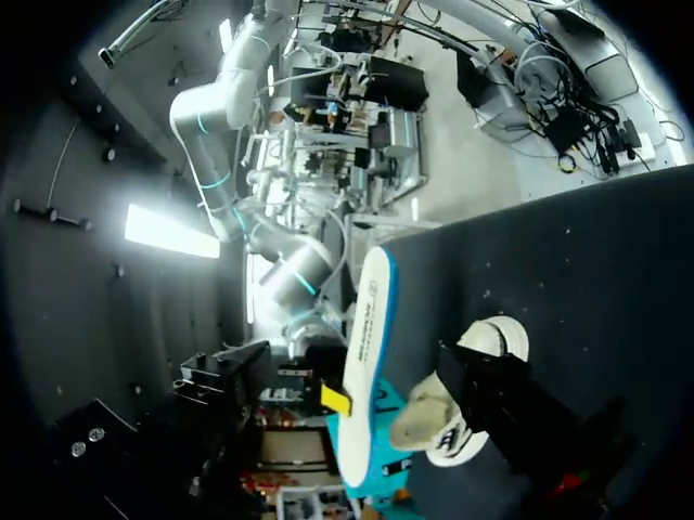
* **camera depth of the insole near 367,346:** 0.17 m.
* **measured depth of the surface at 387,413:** 0.44 m.
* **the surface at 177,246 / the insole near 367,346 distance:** 2.56 m.
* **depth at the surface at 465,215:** 1.26 m.
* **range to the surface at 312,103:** 1.83 m.
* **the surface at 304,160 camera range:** 3.56 m.
